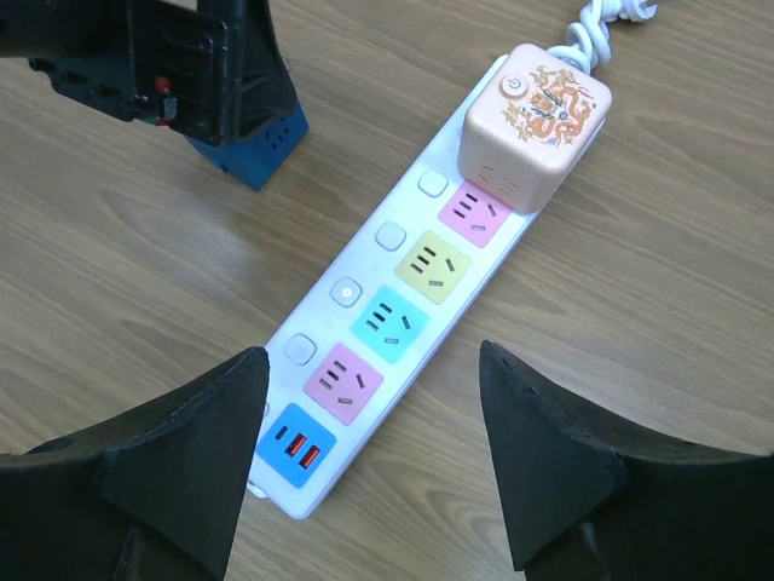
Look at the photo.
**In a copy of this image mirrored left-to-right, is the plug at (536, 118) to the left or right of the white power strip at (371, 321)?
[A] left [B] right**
[A]

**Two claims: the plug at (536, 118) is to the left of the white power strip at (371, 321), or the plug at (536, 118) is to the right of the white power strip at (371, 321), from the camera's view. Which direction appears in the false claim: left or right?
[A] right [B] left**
[B]

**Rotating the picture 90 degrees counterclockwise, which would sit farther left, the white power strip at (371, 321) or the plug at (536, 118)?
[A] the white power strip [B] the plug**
[B]

